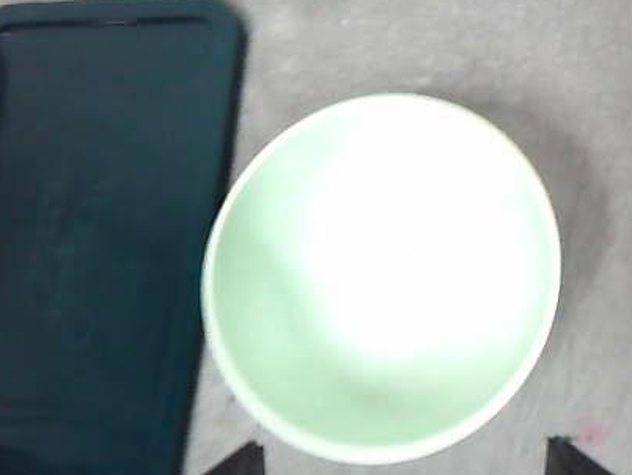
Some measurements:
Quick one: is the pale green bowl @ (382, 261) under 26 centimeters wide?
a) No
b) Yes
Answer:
b) Yes
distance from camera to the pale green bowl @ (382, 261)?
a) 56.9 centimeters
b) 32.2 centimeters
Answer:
b) 32.2 centimeters
